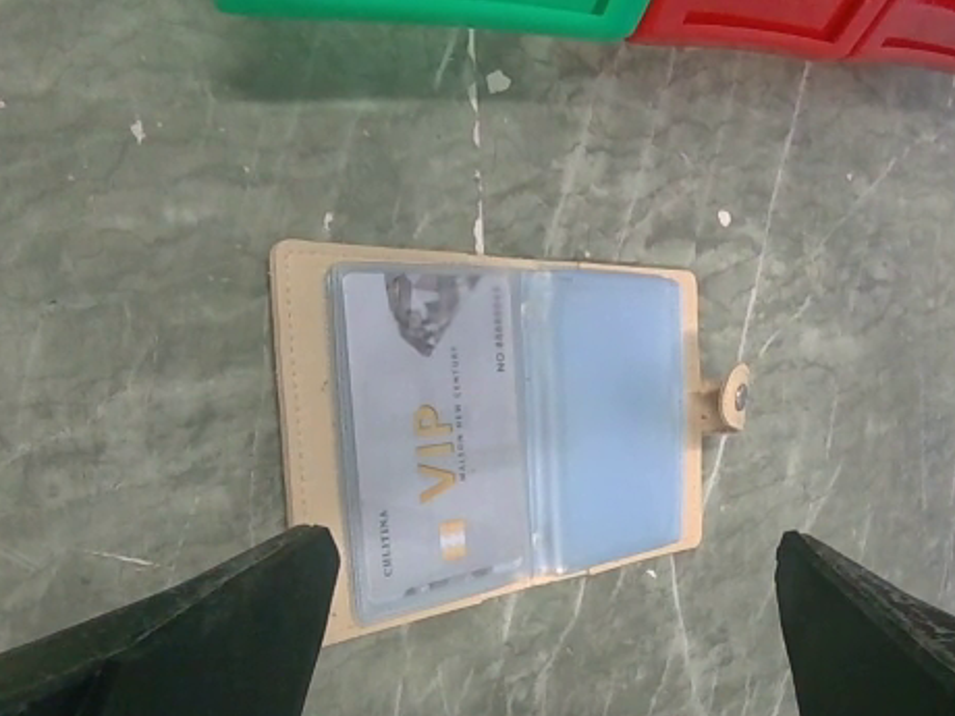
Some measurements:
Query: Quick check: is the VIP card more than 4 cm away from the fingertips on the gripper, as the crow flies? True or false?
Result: true
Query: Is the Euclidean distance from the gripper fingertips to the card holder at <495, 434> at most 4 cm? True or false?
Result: false
